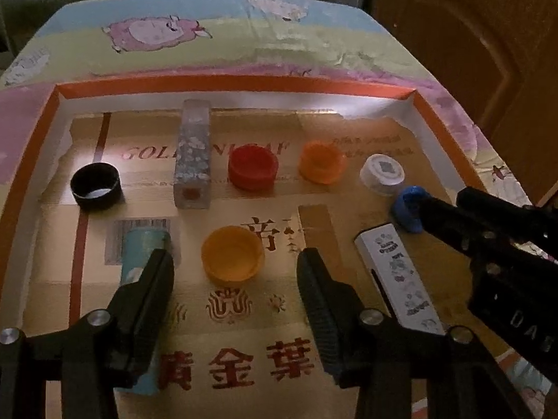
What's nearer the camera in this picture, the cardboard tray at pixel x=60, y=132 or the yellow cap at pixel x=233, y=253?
The yellow cap is closest.

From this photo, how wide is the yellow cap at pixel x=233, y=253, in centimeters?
That'd be about 3.1 centimeters.

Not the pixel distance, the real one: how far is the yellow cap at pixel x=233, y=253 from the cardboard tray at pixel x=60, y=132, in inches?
My estimate is 6.0 inches.

